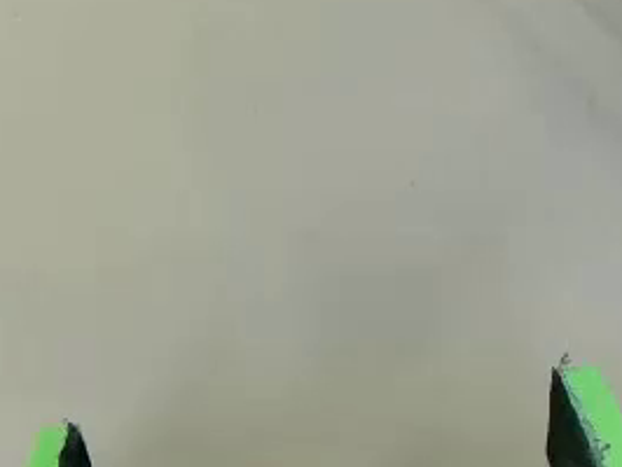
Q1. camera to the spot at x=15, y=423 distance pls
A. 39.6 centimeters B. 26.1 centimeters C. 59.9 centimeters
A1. B.

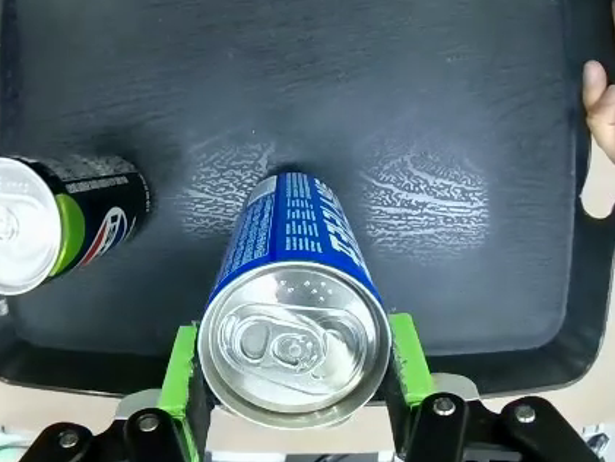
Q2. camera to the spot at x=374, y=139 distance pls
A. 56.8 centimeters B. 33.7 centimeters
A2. B.

